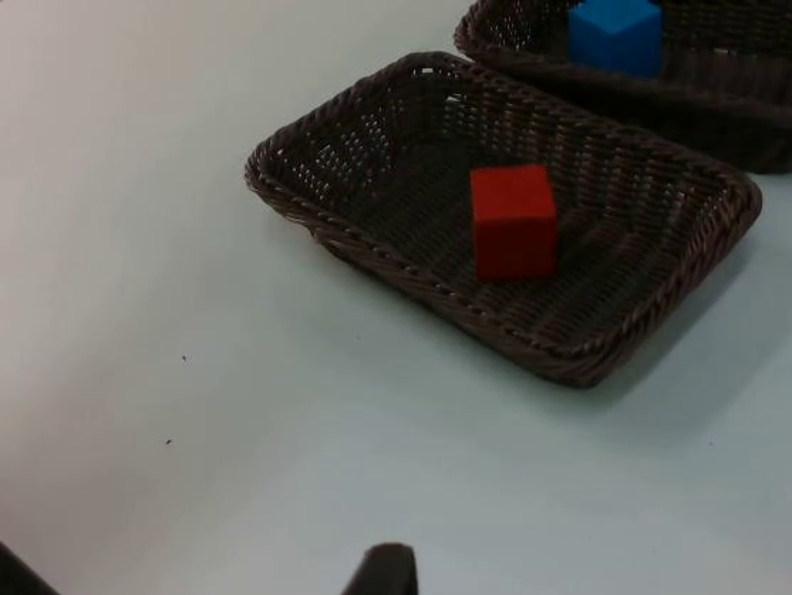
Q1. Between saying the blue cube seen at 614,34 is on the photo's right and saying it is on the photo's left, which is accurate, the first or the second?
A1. The first

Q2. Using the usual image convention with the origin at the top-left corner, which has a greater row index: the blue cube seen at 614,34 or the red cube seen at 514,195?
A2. The red cube

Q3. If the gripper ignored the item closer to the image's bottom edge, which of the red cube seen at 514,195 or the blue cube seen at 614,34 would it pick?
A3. The blue cube

